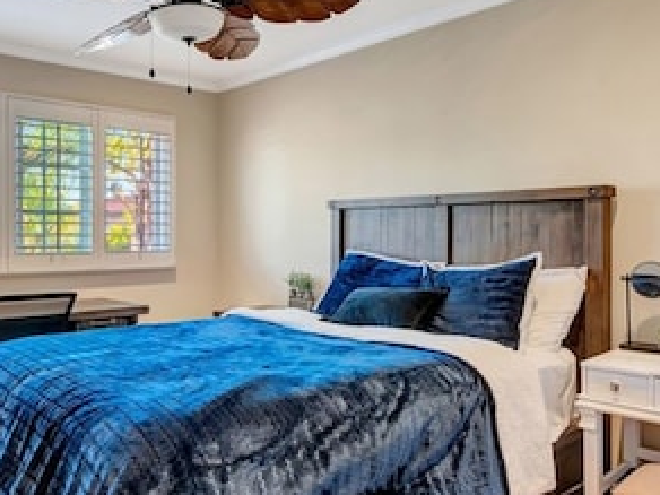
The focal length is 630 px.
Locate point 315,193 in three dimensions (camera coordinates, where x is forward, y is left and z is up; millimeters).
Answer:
(4687, 120, 407)

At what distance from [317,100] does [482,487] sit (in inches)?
122

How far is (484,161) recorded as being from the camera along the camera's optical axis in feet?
11.9

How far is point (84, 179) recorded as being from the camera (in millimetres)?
4662

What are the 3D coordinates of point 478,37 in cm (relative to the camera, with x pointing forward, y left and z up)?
(364, -84, 121)

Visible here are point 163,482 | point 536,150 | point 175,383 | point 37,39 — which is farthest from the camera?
point 37,39

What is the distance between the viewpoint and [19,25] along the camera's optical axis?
3.87m

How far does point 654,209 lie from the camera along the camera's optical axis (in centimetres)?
297

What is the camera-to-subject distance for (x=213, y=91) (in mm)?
5506

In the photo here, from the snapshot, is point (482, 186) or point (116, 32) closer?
point (116, 32)

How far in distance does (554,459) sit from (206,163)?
377 centimetres

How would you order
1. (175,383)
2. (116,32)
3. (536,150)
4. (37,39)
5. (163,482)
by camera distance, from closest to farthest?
(163,482)
(175,383)
(116,32)
(536,150)
(37,39)

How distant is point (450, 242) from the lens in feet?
12.2

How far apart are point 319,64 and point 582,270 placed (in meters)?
2.48

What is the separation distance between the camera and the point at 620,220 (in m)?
3.09

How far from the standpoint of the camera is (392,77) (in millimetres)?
4137

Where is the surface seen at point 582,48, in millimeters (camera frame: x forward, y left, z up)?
(3202, -1251, 997)

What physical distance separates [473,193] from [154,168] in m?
2.70

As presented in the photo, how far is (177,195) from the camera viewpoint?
17.2ft

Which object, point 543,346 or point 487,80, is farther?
point 487,80

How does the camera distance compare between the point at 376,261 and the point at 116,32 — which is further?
the point at 376,261

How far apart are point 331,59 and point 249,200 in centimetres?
137

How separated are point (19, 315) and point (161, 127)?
87.7 inches
